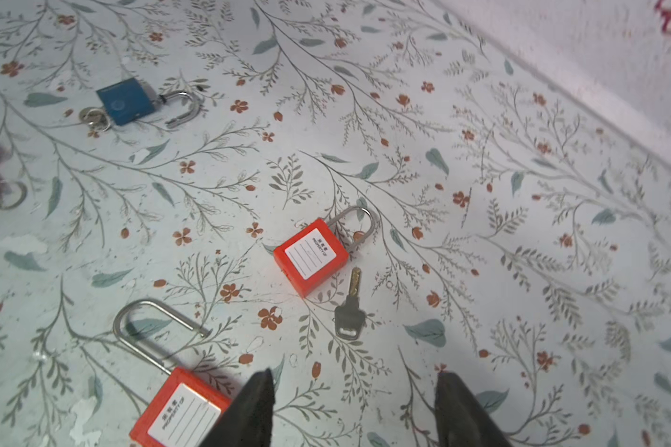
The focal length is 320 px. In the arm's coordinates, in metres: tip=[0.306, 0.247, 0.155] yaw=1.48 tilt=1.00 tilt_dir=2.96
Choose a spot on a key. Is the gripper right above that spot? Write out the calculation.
Key: at (349, 312)
Where the gripper would land: (324, 400)
Offset right in the picture ~ 0.017 m
Offset up in the picture ~ 0.056 m
Picture right, in the arm's axes = (cos(yaw), sin(yaw)) = (cos(1.48), sin(1.48)) = (0.091, 0.996)
Picture up, in the arm's axes = (-sin(yaw), cos(yaw)) = (-0.996, 0.091)
Move = offset right * picture right + offset up * picture up = 0.017 * (0.091, 0.996) + 0.056 * (-0.996, 0.091) = (-0.054, 0.022) m
Target = tip + move = (0.306, 0.247) + (-0.054, 0.022) = (0.252, 0.269) m
Distance to move = sqrt((-0.054)**2 + 0.022**2) = 0.058 m
Lined up (within 0.02 m)? 0.058 >= 0.02, so no
